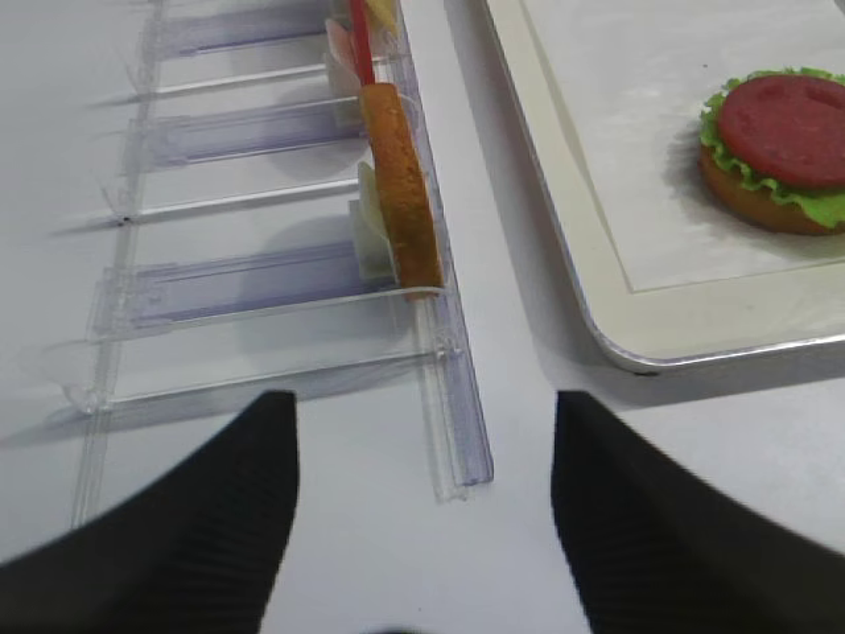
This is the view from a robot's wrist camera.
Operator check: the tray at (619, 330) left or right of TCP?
right
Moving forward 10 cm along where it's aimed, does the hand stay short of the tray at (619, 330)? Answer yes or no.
yes
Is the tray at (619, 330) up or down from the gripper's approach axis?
down
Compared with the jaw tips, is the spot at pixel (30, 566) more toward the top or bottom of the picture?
bottom
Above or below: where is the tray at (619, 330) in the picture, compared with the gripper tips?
above
